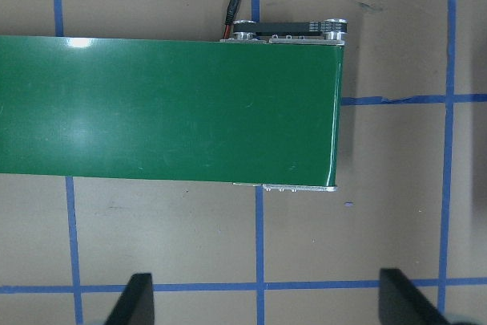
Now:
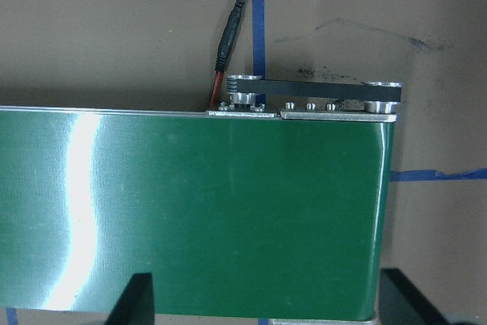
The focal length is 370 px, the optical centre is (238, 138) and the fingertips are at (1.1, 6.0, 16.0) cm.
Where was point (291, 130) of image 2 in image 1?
[275, 51]
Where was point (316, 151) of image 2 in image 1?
[292, 65]
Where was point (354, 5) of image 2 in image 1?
out of view
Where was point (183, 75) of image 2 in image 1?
[202, 26]
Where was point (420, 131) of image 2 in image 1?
[369, 68]
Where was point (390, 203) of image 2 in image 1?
[350, 121]
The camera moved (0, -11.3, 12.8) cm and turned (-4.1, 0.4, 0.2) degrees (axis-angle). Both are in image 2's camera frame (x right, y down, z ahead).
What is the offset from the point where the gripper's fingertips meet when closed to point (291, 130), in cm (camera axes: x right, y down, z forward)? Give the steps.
Match in image 1: (275, 51)
Lens distortion: small
Corrected for the turn = (275, 51) rotated by (4.1, -0.4, -0.2) degrees = (273, 22)
Parallax in y = 22 - 130 = -108 px
Pixels from centre = 22 - 138 = -116 px
Depth = (focal length * move down - pixels from centre * move ahead) / parallax = (370 * (-11.3) - (-116) * 12.8) / (-108) = (-4181 - (-1484.8)) / (-108) = -2696.2 / (-108) = 25.0 cm
Right of the camera = (x - centre x) * depth / focal length = (291 - 238) * 25.0 / 370 = 3.6 cm
Down from the camera = (y - centre y) * depth / focal length = (130 - 138) * 25.0 / 370 = -0.5 cm
Offset = (right, down, depth) - fingertips = (3.6, -0.5, 25.0) - (1.1, 6.0, 16.0) = (2.5, -6.5, 9.0) cm
Between the fingers? no
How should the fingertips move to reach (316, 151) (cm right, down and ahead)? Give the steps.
Match in image 1: (292, 65)
Lens distortion: small
Corrected for the turn = (292, 65) rotated by (4.1, -0.4, -0.2) degrees = (290, 37)
Parallax in y = 37 - 151 = -114 px
Pixels from centre = 37 - 138 = -101 px
Depth = (focal length * move down - pixels from centre * move ahead) / parallax = (370 * (-11.3) - (-101) * 12.8) / (-114) = (-4181 - (-1292.8)) / (-114) = -2888.2 / (-114) = 25.3 cm
Right of the camera = (x - centre x) * depth / focal length = (316 - 238) * 25.3 / 370 = 5.3 cm
Down from the camera = (y - centre y) * depth / focal length = (151 - 138) * 25.3 / 370 = 0.9 cm
Offset = (right, down, depth) - fingertips = (5.3, 0.9, 25.3) - (1.1, 6.0, 16.0) = (4.2, -5.1, 9.3) cm
Between the fingers? no
